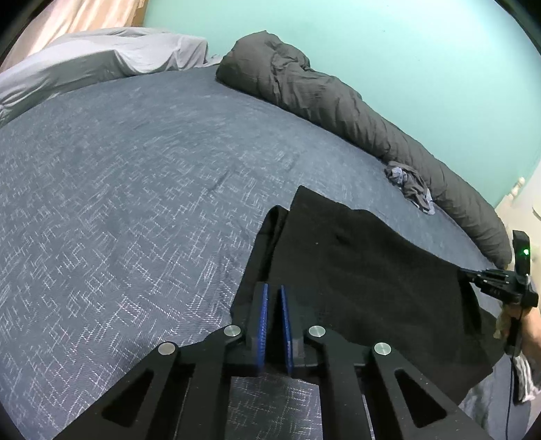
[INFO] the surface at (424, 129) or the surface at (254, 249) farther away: the surface at (424, 129)
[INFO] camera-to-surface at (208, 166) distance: 26.9 centimeters
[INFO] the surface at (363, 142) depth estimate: 63.4 centimeters
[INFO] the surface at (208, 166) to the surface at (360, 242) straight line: 20.8 centimeters
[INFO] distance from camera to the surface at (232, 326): 7.5 centimeters
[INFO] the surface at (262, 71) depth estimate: 55.4 centimeters
